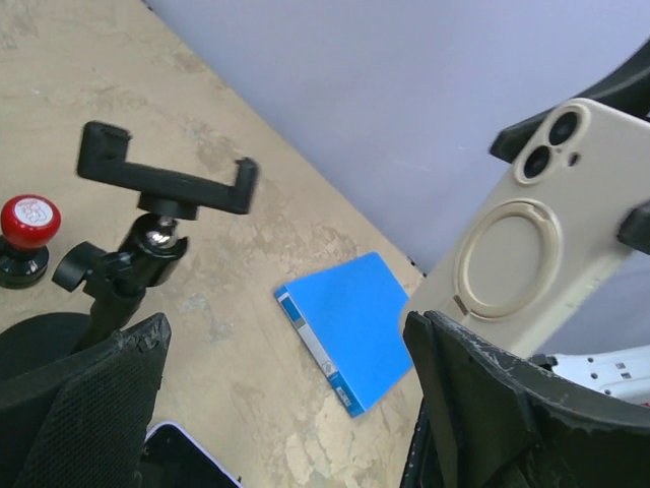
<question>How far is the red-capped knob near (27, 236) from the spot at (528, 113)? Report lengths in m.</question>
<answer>Straight line: 0.60 meters.</answer>
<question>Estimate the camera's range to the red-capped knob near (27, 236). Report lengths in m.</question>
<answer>Approximately 0.29 meters.</answer>
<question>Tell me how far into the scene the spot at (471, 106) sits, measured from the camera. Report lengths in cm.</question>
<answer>I'd say 62 centimeters.</answer>
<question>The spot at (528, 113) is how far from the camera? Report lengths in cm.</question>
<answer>Roughly 60 centimeters.</answer>
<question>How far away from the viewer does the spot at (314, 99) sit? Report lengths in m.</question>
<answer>Around 0.71 meters.</answer>
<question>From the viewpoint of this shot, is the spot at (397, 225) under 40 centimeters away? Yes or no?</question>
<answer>No.</answer>
